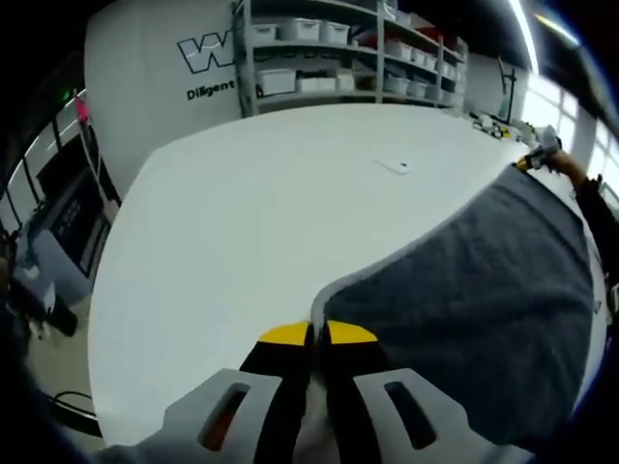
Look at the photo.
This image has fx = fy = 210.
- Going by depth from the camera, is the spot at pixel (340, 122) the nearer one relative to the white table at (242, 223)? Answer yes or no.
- no
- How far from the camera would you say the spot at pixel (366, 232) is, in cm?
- Roughly 18.8 centimetres.
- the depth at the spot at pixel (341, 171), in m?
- 0.278 metres.
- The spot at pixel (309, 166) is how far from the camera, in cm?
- 29.3 centimetres or so.
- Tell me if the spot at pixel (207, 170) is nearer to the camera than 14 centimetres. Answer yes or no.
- no
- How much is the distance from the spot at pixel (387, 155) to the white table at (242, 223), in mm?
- That's roughly 268 millimetres.
